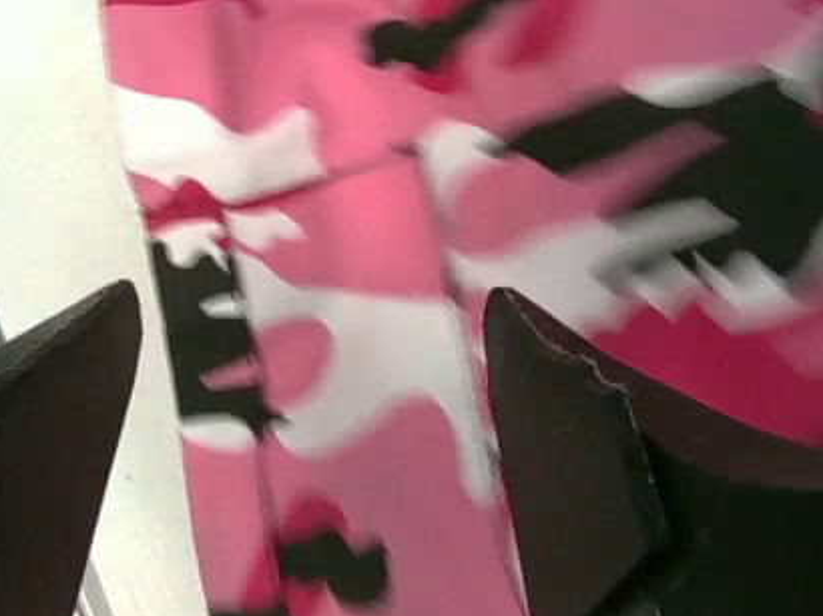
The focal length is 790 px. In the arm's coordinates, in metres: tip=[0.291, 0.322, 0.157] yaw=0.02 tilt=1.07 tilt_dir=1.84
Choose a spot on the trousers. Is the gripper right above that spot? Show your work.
Trousers: at (506, 129)
Spot straight below the gripper: (462, 312)
Gap right in the picture ≈ 0.013 m
Gap up in the picture ≈ 0.058 m
Picture right, in the arm's axes = (cos(yaw), sin(yaw)) = (cos(0.02), sin(0.02)) = (1.000, 0.020)
Picture up, in the arm's axes = (-sin(yaw), cos(yaw)) = (-0.020, 1.000)
Move = gap right · picture right + gap up · picture up = 0.013 · (1.000, 0.020) + 0.058 · (-0.020, 1.000) = (0.012, 0.058) m
Target = tip + move = (0.291, 0.322) + (0.012, 0.058) = (0.303, 0.380) m
Length of the move = √(0.012² + 0.058²) = 0.059 m
Lined up (within 0.02 m)? 0.059 ≥ 0.02, so no
